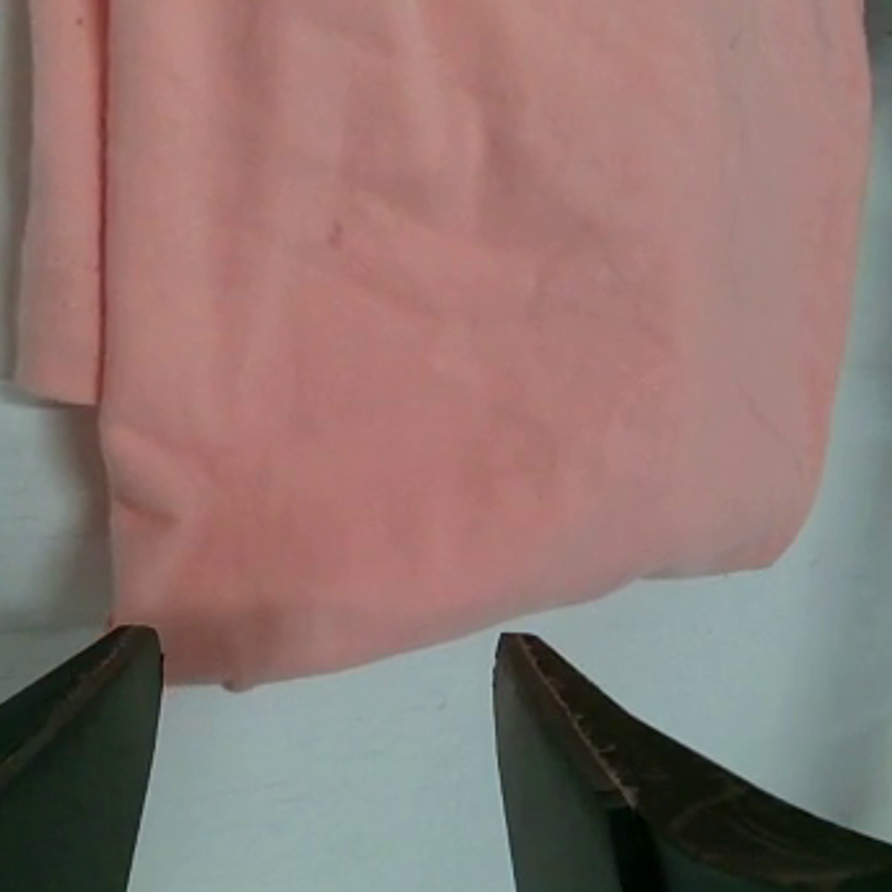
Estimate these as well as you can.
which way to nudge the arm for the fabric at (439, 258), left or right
right
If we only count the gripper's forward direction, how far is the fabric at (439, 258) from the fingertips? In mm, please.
approximately 86 millimetres
